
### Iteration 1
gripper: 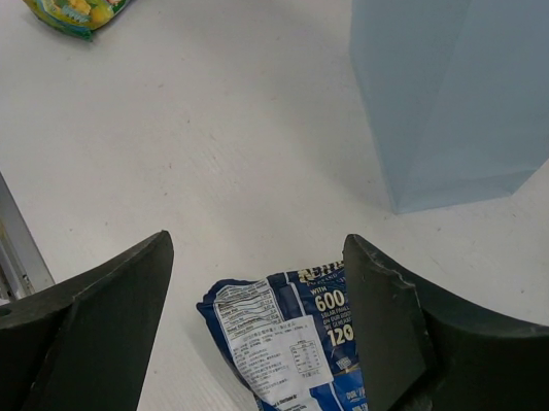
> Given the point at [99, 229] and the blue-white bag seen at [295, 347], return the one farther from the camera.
the point at [99, 229]

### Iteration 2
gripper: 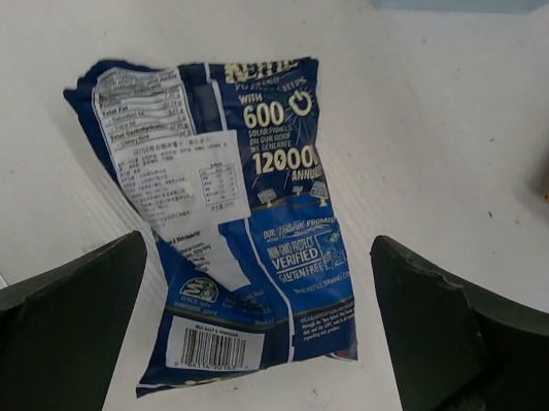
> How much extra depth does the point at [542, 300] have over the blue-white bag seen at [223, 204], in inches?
approximately 2.8 inches

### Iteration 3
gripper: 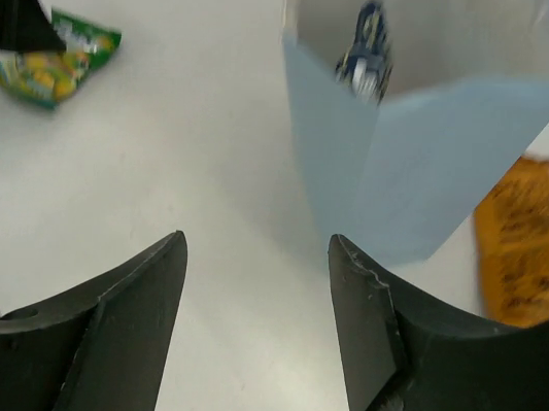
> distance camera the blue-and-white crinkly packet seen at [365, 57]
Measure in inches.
approximately 12.0 inches
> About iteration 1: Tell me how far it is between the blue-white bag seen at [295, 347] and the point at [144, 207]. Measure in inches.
approximately 8.3 inches
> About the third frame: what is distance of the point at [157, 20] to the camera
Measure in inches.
approximately 25.1 inches
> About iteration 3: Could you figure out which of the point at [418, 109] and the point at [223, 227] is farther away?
the point at [223, 227]
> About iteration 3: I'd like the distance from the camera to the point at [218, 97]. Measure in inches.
approximately 22.1 inches
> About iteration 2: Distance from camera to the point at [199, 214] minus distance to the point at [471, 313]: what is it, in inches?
approximately 5.3 inches
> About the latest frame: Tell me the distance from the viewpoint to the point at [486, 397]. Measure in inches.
approximately 1.9 inches
